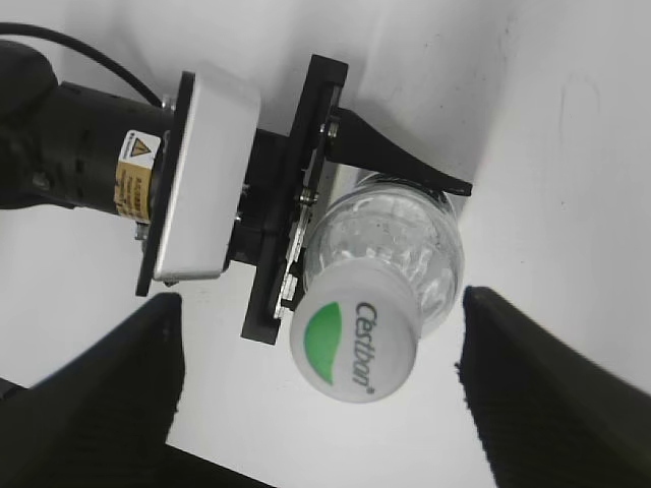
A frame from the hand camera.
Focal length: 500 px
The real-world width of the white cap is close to 0.032 m.
